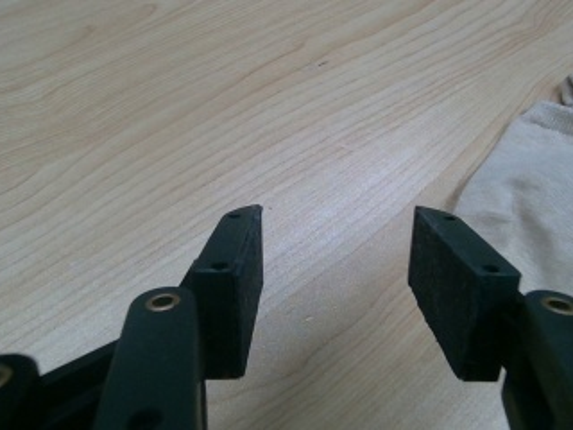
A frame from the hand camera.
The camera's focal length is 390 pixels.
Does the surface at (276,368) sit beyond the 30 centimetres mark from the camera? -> No
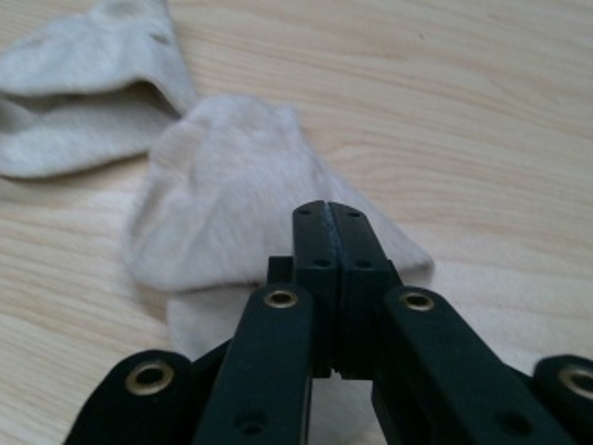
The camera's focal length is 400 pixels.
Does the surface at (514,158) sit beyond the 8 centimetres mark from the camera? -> Yes
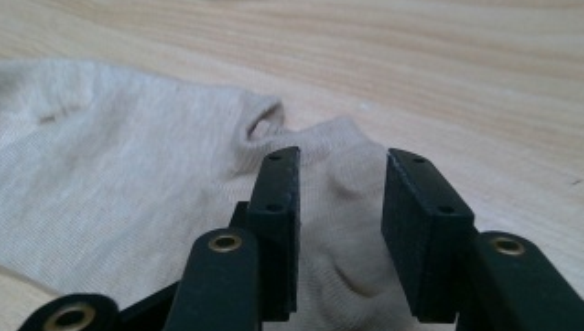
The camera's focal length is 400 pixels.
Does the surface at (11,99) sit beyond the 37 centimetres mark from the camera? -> No
